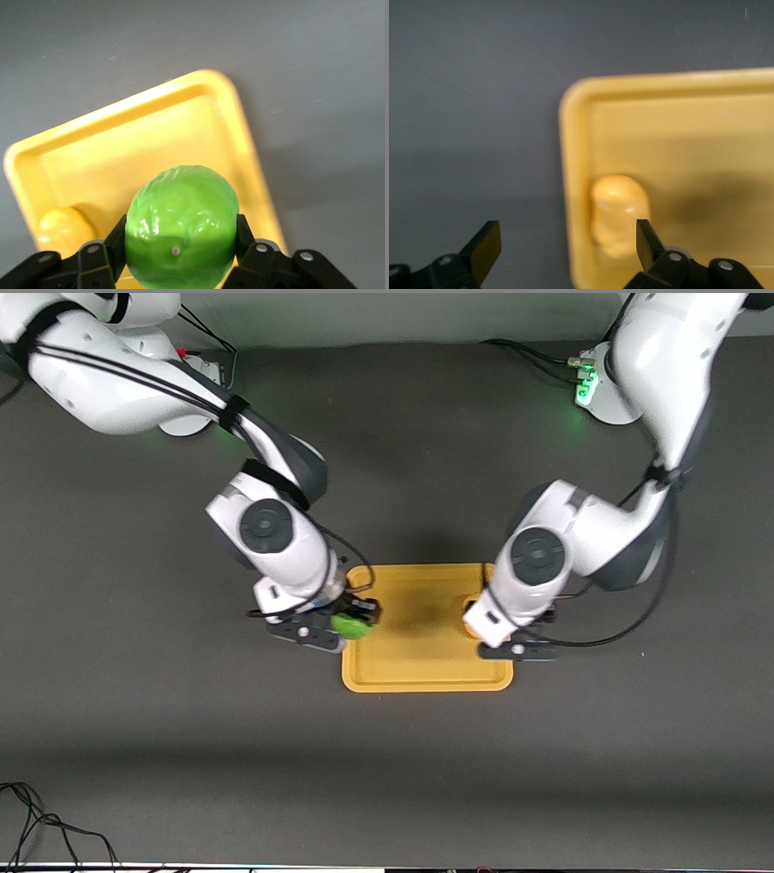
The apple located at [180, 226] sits 4.5 in from the camera.
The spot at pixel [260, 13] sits 10.1 in from the camera.
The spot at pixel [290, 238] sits 11.3 in from the camera.
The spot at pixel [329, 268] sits 3.8 in from the camera.
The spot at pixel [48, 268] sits 3.9 in from the camera.
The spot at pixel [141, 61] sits 11.4 in from the camera.
